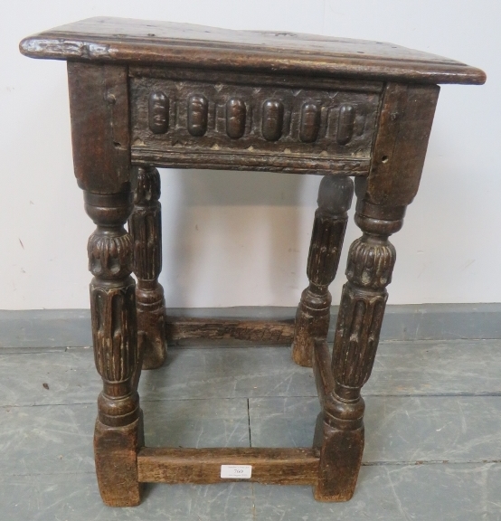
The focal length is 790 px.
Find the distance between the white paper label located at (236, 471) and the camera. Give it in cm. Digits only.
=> 97.0
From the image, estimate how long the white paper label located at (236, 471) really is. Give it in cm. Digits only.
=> 3.8
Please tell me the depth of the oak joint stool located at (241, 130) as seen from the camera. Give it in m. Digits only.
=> 0.814
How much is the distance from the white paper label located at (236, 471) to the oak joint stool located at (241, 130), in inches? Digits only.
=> 16.6
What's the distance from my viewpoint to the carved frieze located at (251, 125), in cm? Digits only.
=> 81.6
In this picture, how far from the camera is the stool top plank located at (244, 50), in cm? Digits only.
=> 78.0
